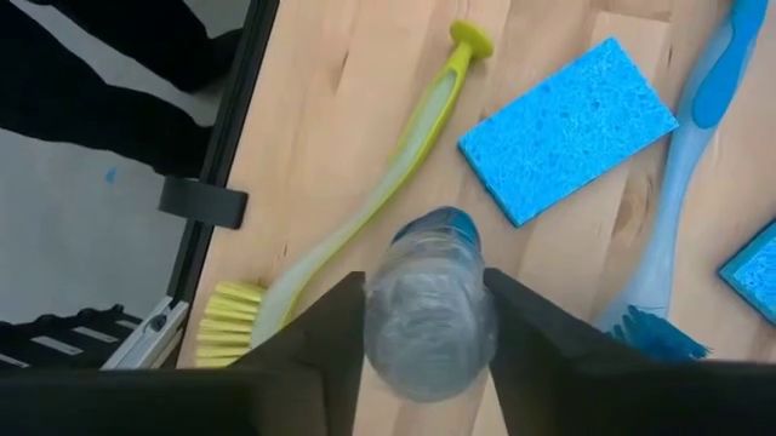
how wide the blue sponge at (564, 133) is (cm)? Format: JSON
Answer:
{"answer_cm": 6.2}
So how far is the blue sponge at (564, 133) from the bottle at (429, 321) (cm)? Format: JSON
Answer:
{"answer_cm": 18.0}
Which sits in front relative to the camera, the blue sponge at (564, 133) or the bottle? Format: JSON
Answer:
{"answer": "bottle"}
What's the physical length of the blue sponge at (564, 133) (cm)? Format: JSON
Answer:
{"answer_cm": 10.6}
